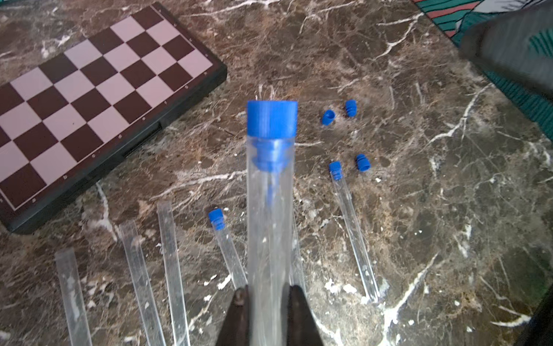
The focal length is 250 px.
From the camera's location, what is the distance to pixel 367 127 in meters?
0.377

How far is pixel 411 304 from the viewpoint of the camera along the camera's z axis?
0.309 meters

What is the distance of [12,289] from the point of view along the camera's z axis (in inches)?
9.10

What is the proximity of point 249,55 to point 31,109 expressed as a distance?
279mm

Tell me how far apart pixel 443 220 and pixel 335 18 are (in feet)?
1.158

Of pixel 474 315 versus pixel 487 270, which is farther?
pixel 487 270

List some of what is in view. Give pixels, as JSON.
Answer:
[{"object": "clear test tube", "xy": [269, 229]}]

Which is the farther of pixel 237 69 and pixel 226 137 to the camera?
pixel 237 69

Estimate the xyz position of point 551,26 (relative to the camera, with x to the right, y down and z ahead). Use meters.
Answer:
(0.100, -0.050, 0.094)

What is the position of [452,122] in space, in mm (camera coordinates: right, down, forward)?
(283, -77, 415)

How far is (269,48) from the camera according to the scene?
1.275ft

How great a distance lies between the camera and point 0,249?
238 millimetres

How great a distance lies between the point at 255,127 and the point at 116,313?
10.51 inches

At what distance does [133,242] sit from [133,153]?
0.100 m

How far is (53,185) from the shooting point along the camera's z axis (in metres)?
0.239

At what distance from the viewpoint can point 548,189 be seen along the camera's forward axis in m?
0.408

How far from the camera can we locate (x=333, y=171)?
1.090 ft

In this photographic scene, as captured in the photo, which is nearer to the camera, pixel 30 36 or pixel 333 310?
pixel 333 310
